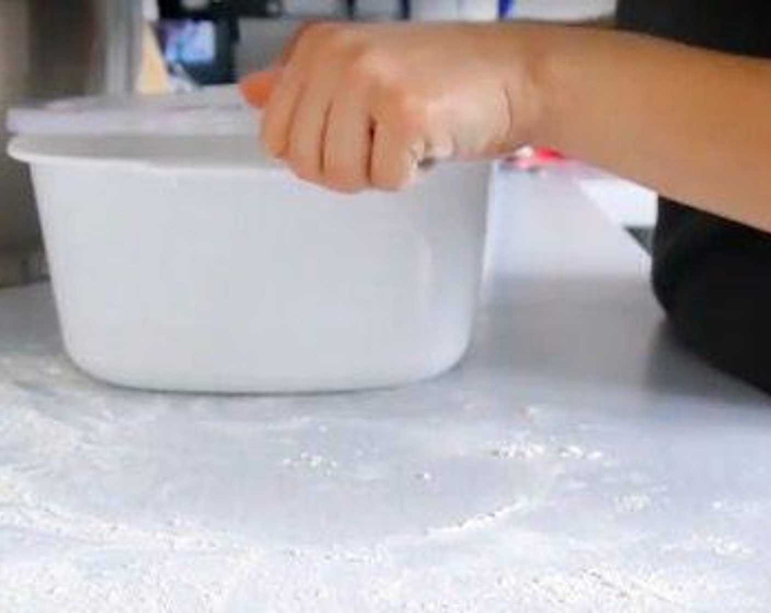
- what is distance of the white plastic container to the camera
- Roughly 45.9 inches
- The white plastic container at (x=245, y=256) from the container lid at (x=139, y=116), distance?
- Roughly 4.9 inches
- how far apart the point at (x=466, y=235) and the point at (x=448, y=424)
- Roughly 4.9 inches
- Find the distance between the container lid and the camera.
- Roughly 48.5 inches
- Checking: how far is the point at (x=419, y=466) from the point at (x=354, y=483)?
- Roughly 1.7 inches
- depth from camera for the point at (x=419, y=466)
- Roughly 42.9 inches
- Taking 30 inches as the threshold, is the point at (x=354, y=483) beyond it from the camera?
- Yes
